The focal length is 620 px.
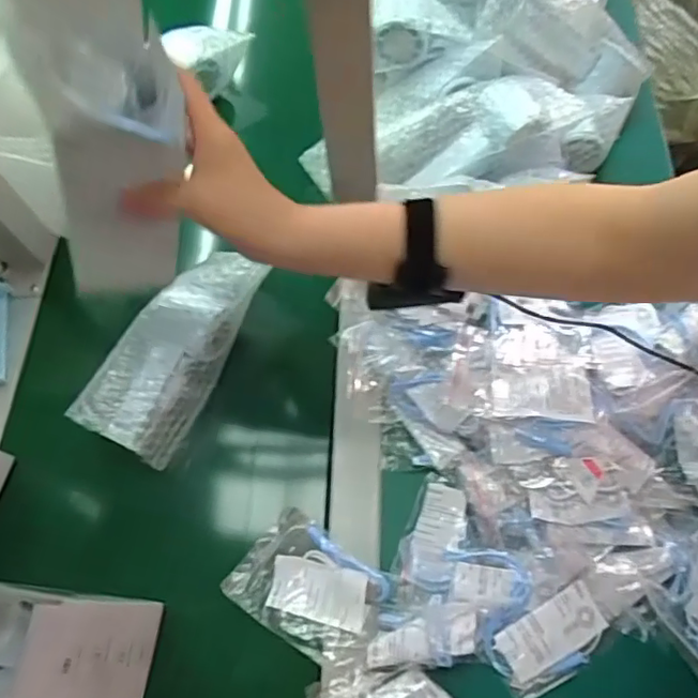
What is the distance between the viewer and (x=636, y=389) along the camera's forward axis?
51.2cm

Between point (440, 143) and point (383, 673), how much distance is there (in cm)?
45.8

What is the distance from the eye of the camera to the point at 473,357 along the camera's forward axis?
1.728 ft

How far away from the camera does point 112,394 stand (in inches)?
19.97

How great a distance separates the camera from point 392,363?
549mm

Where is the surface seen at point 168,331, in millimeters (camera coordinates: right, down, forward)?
(-157, -15, 537)

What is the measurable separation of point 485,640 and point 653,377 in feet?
0.835

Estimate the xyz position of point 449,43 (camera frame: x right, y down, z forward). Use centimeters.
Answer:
(9.7, -29.5, 59.7)

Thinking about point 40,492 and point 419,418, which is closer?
point 419,418

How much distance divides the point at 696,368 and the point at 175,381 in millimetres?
446

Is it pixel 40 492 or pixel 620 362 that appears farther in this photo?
pixel 40 492

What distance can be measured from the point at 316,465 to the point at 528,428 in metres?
0.673

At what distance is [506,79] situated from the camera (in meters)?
0.574

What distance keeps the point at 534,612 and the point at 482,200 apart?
305 mm

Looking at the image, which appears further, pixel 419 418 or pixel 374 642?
pixel 419 418

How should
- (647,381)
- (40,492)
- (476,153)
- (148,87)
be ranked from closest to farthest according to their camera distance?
(148,87)
(647,381)
(476,153)
(40,492)

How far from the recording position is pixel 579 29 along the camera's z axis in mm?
592

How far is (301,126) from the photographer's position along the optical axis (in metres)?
0.794

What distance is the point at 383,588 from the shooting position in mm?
479

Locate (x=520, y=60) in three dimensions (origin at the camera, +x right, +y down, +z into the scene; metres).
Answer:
(0.165, -0.278, 0.594)

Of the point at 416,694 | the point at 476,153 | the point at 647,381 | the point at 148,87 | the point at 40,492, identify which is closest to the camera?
the point at 148,87

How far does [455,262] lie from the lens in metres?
0.390

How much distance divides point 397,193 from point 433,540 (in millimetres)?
292
